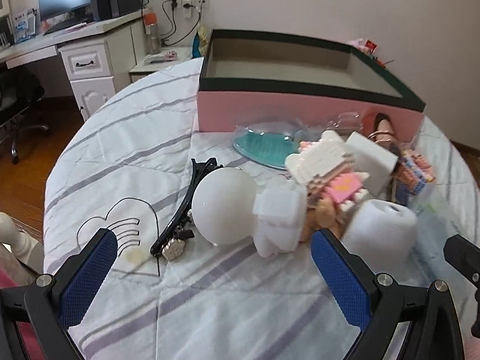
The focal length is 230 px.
### Looking from the camera, where would a wedge on the white cylinder seen at x=378, y=230 stop it from drifting sideways into the white globe, right or left?
left

### To bring the camera into contact with one of the black hair clip or the white cylinder seen at x=378, y=230, which needs more travel?
the black hair clip

### If some code reports x(the white cylinder seen at x=378, y=230) < x(the black hair clip) for this photo, which way across the image, right or left, does its x-axis run?
left

### Would the white cylinder seen at x=378, y=230 lead if the black hair clip and the white cylinder seen at x=378, y=230 got reeled in toward the camera together?
yes

